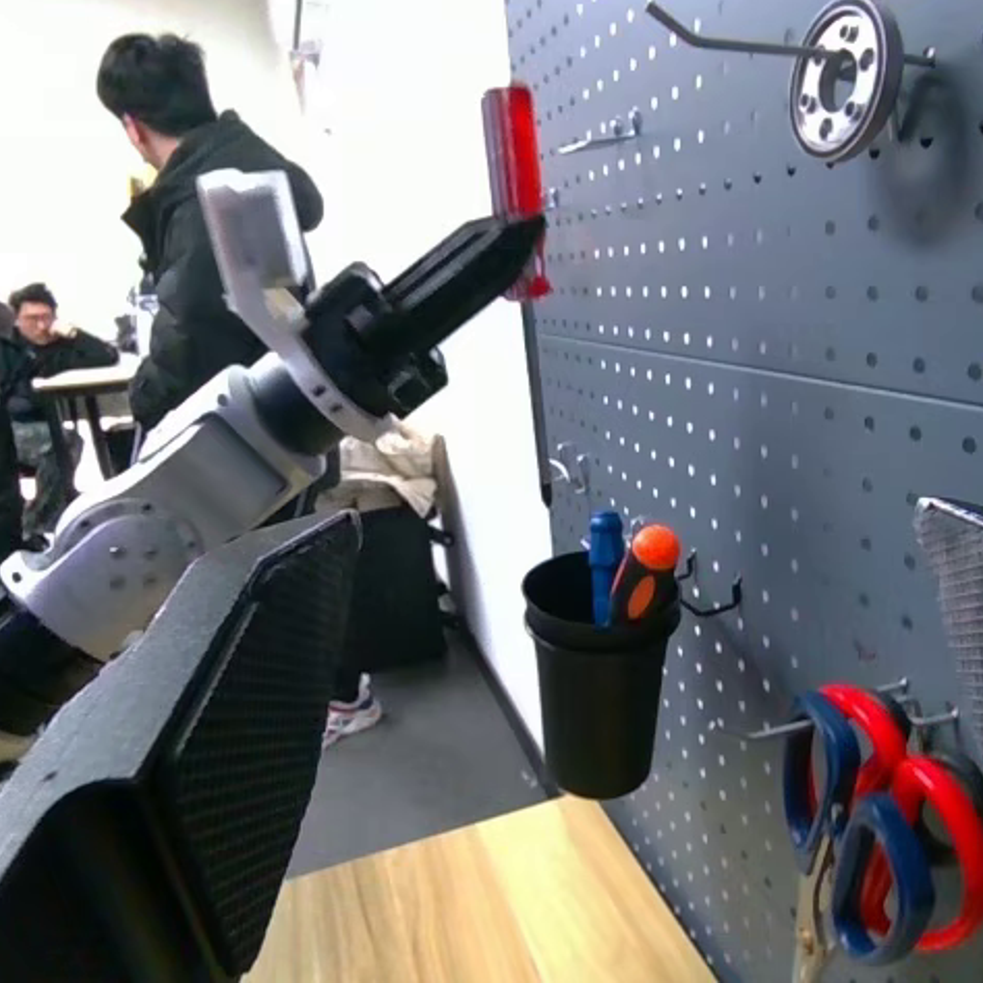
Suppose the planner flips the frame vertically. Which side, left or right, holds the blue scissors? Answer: Right
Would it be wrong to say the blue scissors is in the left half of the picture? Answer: Yes
